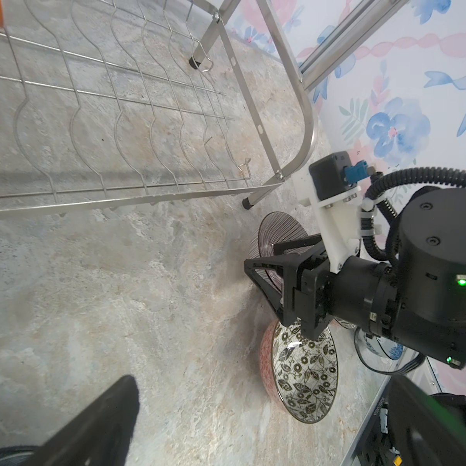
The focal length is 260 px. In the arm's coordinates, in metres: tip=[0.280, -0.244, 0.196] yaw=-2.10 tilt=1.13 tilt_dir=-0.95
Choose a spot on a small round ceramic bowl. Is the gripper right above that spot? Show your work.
Small round ceramic bowl: pixel (297, 361)
Where the gripper would land: (115, 392)
Gap right in the image ≈ 0.213 m
Gap up in the image ≈ 0.033 m
Image right, in the arm's axes = (cos(yaw), sin(yaw)) = (cos(-2.10), sin(-2.10)) = (-0.505, -0.863)
Image up, in the arm's axes = (-sin(yaw), cos(yaw)) = (0.863, -0.505)
Move = gap right · image right + gap up · image up = 0.213 · (-0.505, -0.863) + 0.033 · (0.863, -0.505) = (-0.079, -0.200) m
Goal = tip + move = (0.280, -0.244) + (-0.079, -0.200) = (0.201, -0.444) m
Length of the move = √((-0.079)² + (-0.200)²) = 0.215 m
Lined up (within 0.02 m)? 0.215 ≥ 0.02, so no
